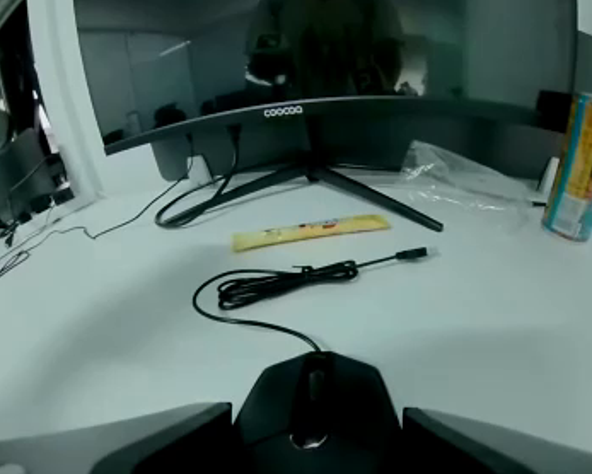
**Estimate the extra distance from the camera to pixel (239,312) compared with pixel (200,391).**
49 millimetres.

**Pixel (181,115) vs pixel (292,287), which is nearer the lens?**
Pixel (292,287).

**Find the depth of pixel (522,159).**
299 millimetres.

